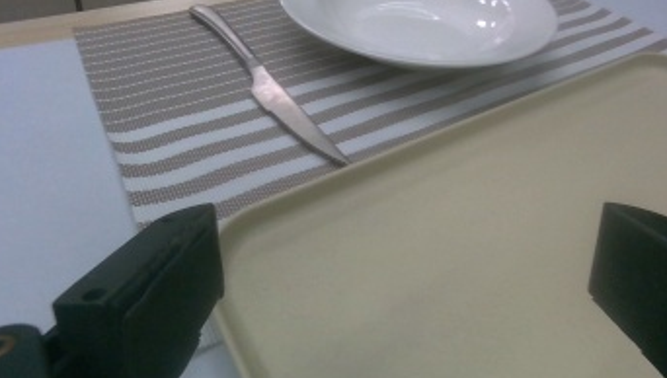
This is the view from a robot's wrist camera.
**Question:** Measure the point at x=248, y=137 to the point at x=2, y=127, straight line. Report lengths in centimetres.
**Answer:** 13.8

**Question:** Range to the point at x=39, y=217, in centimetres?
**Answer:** 20.9

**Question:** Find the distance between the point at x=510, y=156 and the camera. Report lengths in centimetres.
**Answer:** 24.0

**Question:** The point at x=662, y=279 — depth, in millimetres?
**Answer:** 70

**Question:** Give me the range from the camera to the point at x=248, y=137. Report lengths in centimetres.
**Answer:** 25.3

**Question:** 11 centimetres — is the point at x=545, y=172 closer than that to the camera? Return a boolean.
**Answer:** False

